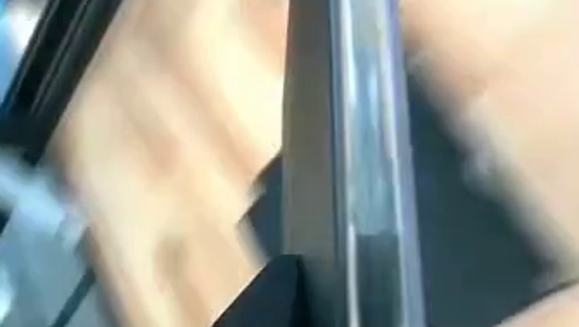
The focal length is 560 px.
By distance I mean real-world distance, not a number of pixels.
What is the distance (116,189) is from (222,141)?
13.1 cm

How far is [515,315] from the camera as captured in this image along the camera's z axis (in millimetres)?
250

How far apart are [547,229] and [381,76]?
0.209 meters

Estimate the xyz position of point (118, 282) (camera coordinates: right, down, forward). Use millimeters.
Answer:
(-140, 97, 451)

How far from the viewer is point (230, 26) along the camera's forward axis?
1.272ft

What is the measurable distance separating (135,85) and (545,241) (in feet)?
1.078

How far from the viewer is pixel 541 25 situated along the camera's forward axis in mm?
256

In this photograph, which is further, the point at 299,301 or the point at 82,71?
the point at 82,71

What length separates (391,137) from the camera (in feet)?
0.208

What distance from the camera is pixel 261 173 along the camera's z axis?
14.04 inches

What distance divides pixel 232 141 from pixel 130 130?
121 mm

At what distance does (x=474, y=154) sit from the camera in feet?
0.887

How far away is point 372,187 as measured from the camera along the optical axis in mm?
62

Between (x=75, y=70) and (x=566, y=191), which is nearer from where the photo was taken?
(x=566, y=191)

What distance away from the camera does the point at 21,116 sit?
52.4 cm

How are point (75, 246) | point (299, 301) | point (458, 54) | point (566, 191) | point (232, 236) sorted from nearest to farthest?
1. point (299, 301)
2. point (566, 191)
3. point (458, 54)
4. point (232, 236)
5. point (75, 246)

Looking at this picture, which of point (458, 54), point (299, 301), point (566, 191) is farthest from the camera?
point (458, 54)

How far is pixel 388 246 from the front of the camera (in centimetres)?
5.9

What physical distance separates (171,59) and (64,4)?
14.7 centimetres

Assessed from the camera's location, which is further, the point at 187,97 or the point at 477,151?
the point at 187,97

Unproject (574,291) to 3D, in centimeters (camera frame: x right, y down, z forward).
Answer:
(11.8, 5.3, 23.6)

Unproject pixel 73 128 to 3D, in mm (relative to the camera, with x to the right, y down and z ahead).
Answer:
(-200, -32, 514)

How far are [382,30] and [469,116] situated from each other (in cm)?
21.9
